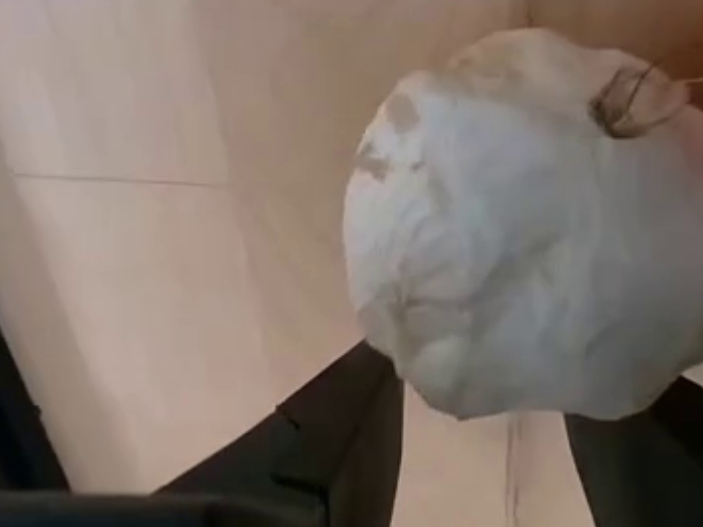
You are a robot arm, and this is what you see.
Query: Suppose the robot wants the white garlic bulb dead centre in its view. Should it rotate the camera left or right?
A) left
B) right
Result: B)
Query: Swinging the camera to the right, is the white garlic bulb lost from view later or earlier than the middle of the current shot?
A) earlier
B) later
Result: B)
